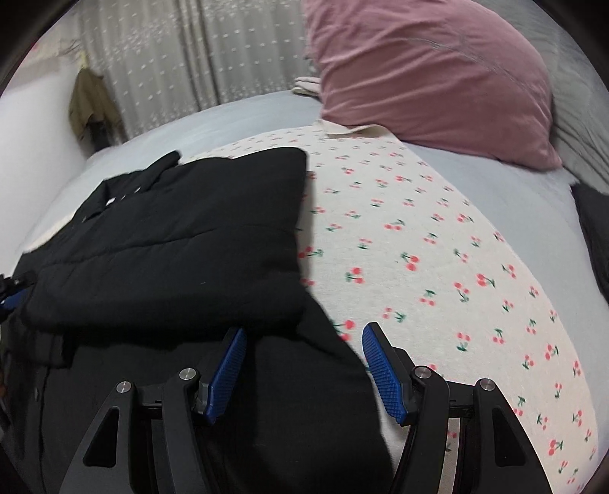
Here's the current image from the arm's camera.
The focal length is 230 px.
Q1. Any idea how far the spot at column 297, row 197 is from the folded-in side panel located at column 182, row 243 in millimeters? Digits only.
A1. 92

Q2. Any idea how far the spot at column 347, row 122 is from the cherry-print sheet located at column 437, row 258 in millimeters? Digits only.
A2. 328

Q3. Any idea how far the spot at column 118, row 350 is from the spot at column 394, row 304 in millimeters? Digits only.
A3. 187

Q4. Any idea how far the spot at column 157, row 198 is from the spot at column 303, row 65 in millimeters? Digits only.
A4. 2311

Q5. Of the two, the spot at column 118, row 350 and the cherry-print sheet located at column 437, row 258, which one is farther back?
A5. cherry-print sheet located at column 437, row 258

Q6. whats closer to the camera the folded-in side panel located at column 182, row 243 or the spot at column 297, row 197
A6. folded-in side panel located at column 182, row 243

Q7. How far from the camera would you say the spot at column 394, row 304 is in millimeters? Digits only.
A7. 142

Q8. camera distance: the spot at column 347, row 122 less than the spot at column 303, row 65?
A8. yes

